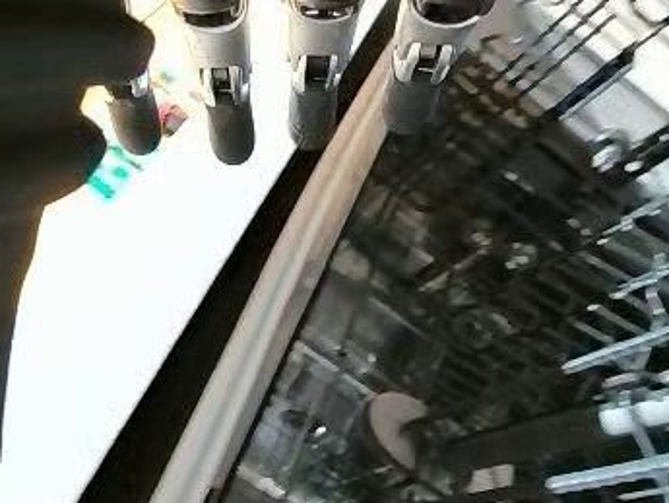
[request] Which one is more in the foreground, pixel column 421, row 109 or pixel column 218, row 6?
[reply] Between pixel column 421, row 109 and pixel column 218, row 6, the one more in the foreground is pixel column 218, row 6.
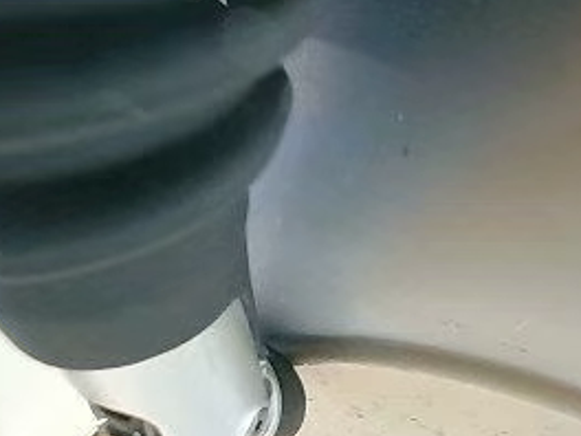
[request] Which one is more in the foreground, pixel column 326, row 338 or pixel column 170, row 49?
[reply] Between pixel column 326, row 338 and pixel column 170, row 49, the one more in the foreground is pixel column 170, row 49.
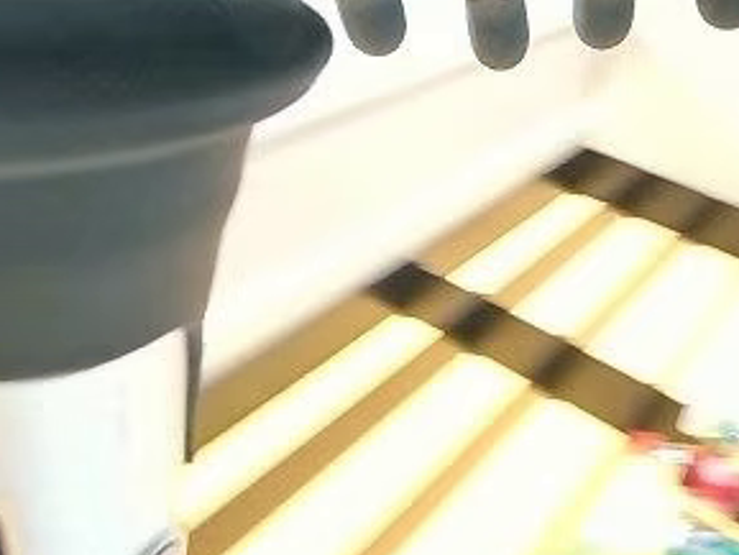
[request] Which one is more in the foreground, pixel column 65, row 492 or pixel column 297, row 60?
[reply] Between pixel column 65, row 492 and pixel column 297, row 60, the one more in the foreground is pixel column 297, row 60.
